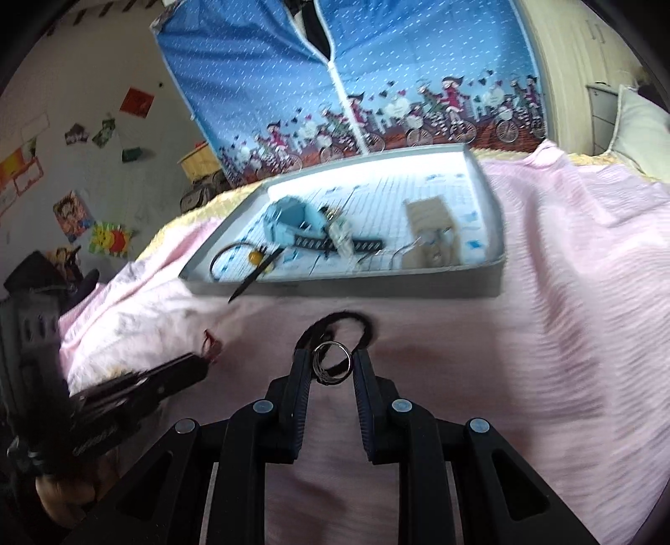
the spot at pixel (392, 342)–the spot at pixel (404, 306) distance (cm) ... 3.0
the spot at pixel (325, 476) camera depth (cm) ... 10.5
the spot at pixel (395, 185) distance from lens (cm) ... 30.6
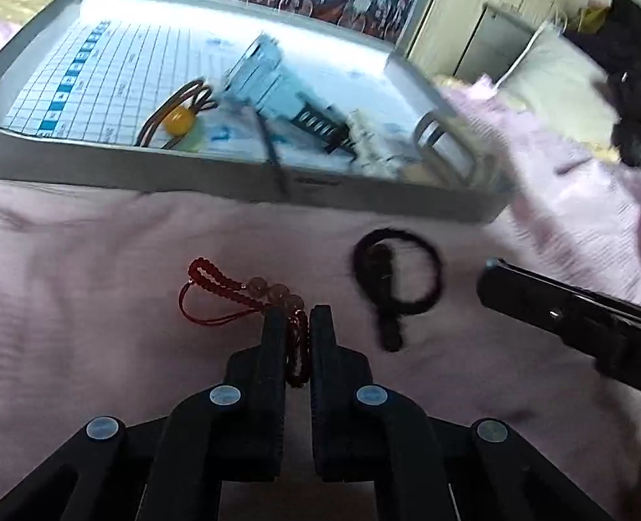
the spot at pixel (98, 438)–the spot at pixel (597, 167) distance (cm) ... 58.8
the spot at pixel (454, 142) camera depth (cm) ... 23.8
the spot at pixel (324, 37) distance from lens (cm) ... 36.6
